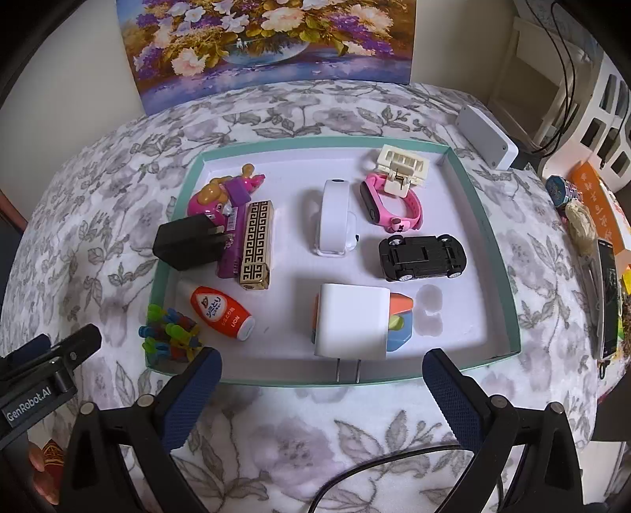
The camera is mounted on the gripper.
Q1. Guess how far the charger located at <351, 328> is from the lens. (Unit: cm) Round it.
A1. 13 cm

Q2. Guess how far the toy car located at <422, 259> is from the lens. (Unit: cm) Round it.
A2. 17 cm

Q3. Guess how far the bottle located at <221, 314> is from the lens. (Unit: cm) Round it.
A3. 16 cm

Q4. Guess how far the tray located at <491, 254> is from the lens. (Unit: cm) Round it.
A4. 18 cm

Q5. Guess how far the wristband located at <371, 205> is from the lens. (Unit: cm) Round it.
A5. 20 cm

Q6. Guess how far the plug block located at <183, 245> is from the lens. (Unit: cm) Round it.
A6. 16 cm

